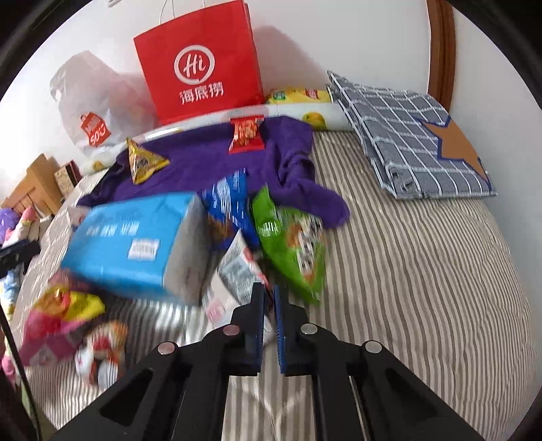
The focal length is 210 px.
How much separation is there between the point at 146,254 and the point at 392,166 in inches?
10.09

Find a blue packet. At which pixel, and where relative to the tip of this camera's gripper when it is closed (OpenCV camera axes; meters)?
(230,204), offset (-0.029, -0.061, 0.027)

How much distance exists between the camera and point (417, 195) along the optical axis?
0.190 m

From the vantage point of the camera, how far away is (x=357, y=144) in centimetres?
30.1

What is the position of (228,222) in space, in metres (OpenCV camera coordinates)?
(-0.031, -0.010, 0.161)

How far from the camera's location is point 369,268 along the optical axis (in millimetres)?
165

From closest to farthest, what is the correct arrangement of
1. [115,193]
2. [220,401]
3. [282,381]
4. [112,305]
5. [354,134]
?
[220,401] < [282,381] < [112,305] < [115,193] < [354,134]

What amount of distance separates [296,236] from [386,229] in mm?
107

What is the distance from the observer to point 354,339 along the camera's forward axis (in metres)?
0.129

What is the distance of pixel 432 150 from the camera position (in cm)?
23.0

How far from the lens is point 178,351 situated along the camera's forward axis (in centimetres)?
6.4

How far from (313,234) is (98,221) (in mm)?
202

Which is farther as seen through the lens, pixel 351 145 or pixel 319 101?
pixel 319 101

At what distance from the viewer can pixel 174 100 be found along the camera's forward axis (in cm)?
33.1

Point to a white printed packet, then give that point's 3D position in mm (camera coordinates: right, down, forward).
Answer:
(234,271), at (-22, 24, 136)

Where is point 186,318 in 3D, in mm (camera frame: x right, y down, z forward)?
(-67, 68, 153)

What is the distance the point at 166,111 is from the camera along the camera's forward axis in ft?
1.144

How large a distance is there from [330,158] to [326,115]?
10.1 cm

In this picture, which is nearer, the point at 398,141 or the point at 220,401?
the point at 220,401

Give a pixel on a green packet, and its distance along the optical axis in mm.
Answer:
[295, 241], 147 mm
